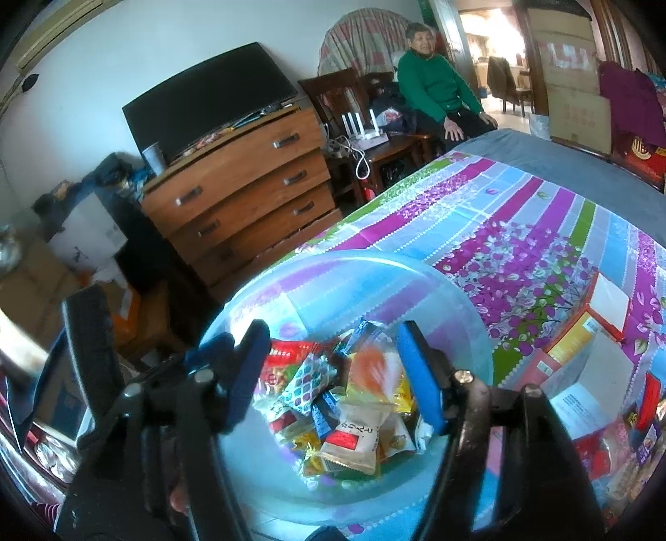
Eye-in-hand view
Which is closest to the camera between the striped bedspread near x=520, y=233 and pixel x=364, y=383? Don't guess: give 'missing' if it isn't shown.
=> Pixel x=364, y=383.
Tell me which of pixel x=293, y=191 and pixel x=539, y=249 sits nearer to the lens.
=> Pixel x=539, y=249.
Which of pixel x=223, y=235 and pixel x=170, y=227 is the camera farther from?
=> Pixel x=223, y=235.
